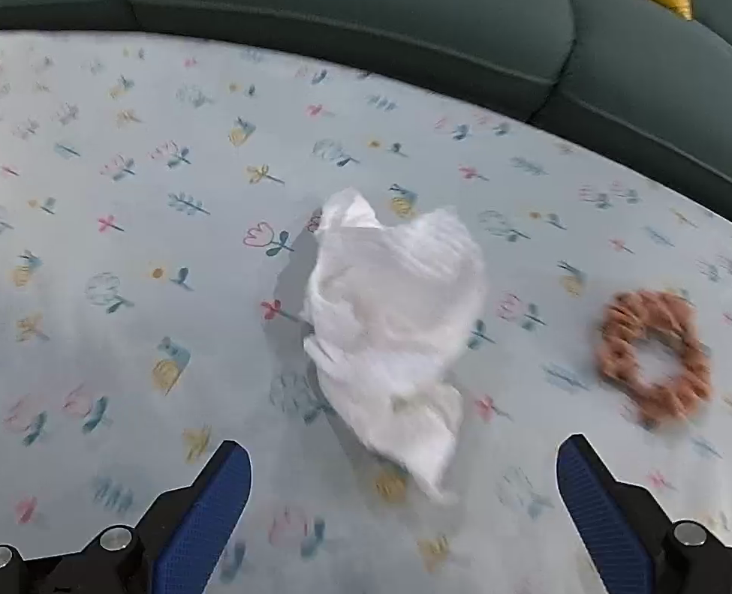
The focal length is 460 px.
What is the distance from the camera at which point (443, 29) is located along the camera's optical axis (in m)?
0.543

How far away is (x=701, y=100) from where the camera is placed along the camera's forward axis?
521 mm

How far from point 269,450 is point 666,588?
0.458ft

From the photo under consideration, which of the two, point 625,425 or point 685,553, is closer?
point 685,553

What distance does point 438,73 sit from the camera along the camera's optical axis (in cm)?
58.9

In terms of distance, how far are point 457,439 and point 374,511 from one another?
0.044m

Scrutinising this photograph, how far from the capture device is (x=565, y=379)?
195 millimetres

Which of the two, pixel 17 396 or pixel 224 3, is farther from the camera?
pixel 224 3

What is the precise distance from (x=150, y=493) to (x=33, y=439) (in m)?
0.058

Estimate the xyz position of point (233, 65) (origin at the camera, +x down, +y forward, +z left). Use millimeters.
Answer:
(-153, 270, 89)

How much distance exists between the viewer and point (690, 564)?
0.055 meters

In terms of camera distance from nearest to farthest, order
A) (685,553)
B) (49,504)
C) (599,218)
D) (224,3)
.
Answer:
(685,553) < (49,504) < (599,218) < (224,3)

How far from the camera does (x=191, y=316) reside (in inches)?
7.26

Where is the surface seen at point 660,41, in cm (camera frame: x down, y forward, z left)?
(-42.7, 55.7, -46.8)

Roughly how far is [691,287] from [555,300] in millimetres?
112

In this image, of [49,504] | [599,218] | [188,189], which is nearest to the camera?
[49,504]

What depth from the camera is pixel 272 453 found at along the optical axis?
0.536 ft

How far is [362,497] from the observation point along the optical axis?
16.0 cm

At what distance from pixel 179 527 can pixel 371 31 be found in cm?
63.1

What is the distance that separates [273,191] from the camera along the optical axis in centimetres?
22.3

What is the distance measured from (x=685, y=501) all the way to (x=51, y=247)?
33.5cm

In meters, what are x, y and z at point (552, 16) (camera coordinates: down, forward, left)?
(-0.411, 0.541, -0.261)

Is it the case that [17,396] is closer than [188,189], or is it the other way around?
[17,396]
